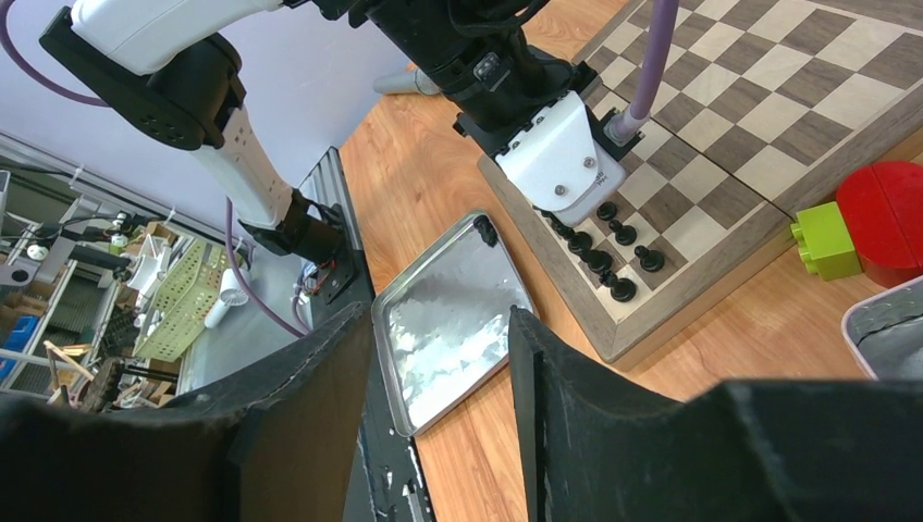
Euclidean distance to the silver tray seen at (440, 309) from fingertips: 34.4 cm
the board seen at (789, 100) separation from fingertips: 29.6 cm
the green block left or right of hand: Right
